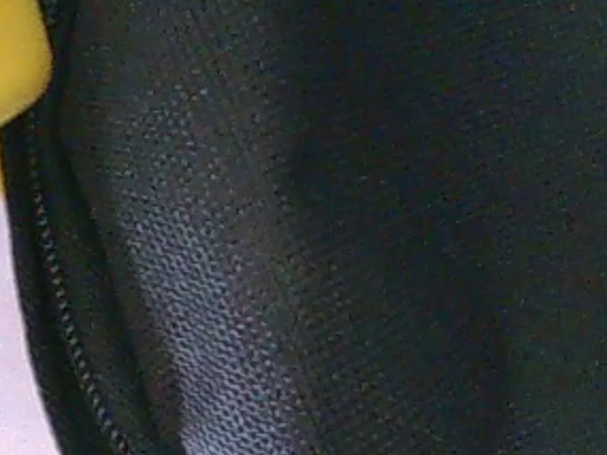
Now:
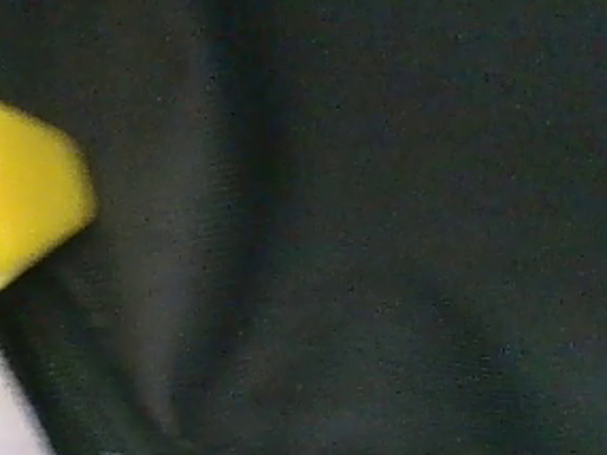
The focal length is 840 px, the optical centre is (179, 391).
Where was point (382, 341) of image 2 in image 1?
out of view
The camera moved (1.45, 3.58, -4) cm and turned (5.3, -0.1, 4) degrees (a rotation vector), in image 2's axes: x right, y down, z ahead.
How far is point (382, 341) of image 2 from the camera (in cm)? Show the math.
In image 1: out of view, so can't triangulate
Estimated depth ≈ 16.0 cm
